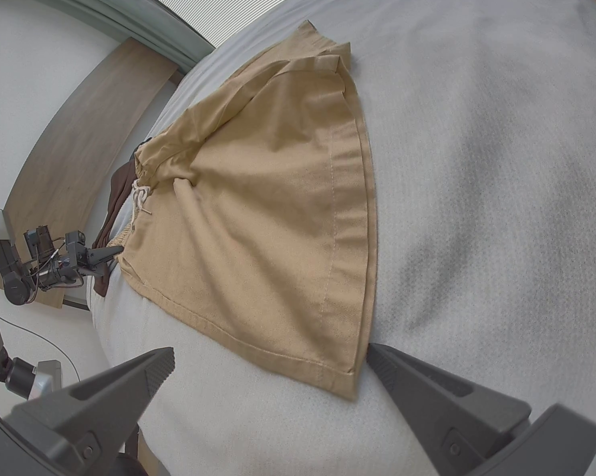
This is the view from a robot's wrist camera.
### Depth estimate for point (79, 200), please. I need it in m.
0.600

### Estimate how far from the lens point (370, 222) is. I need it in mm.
110

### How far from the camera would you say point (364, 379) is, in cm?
8.3

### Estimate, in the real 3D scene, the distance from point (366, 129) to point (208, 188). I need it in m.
0.168

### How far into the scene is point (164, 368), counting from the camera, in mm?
71

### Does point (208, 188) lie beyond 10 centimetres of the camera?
yes

